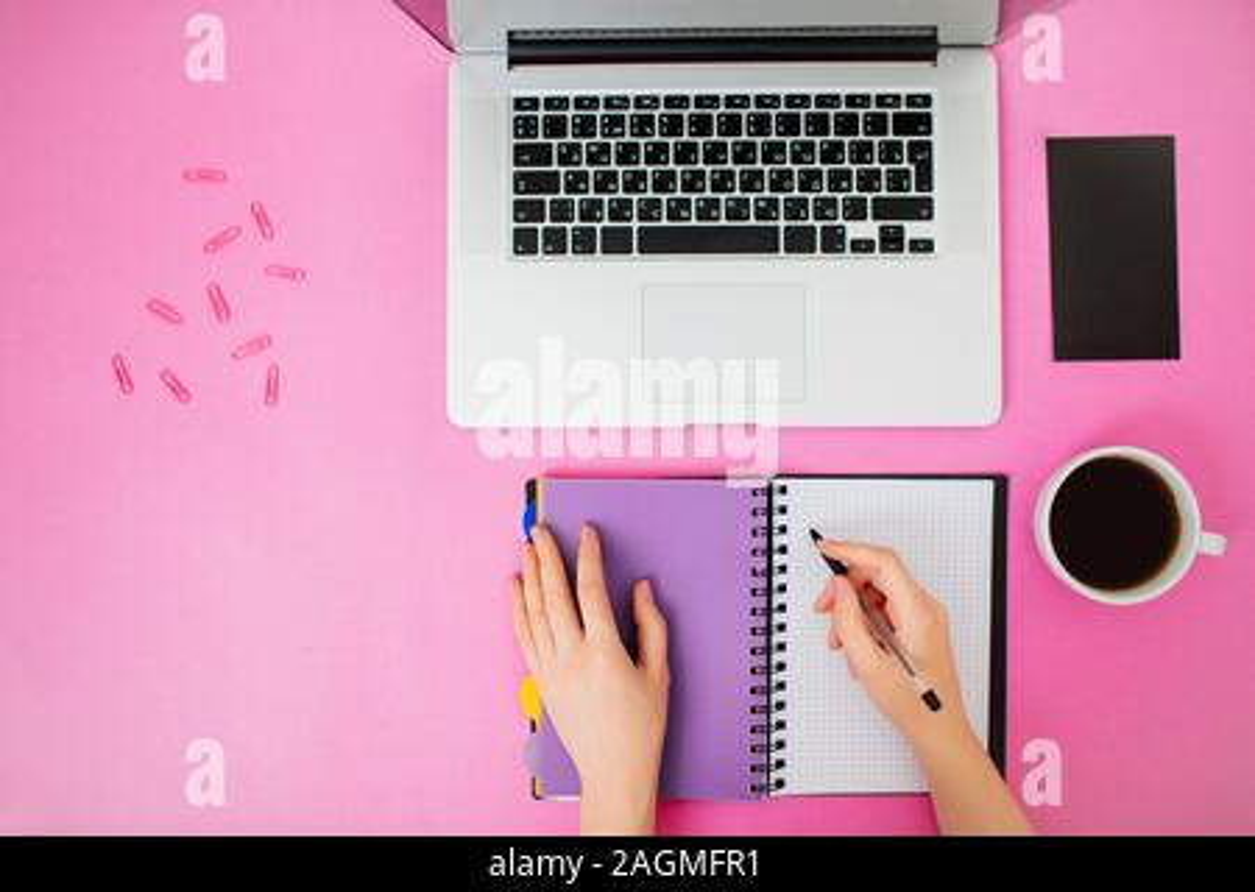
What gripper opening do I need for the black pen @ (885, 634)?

Approximately 10 mm.

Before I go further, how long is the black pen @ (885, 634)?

close to 139 mm

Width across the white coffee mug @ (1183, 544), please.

Probably around 95 mm.

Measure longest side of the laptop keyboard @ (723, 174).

265 mm.

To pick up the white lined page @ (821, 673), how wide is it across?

I'd say 142 mm.

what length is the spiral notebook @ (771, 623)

It measures roughly 312 mm.

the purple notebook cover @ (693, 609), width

Maybe 156 mm.

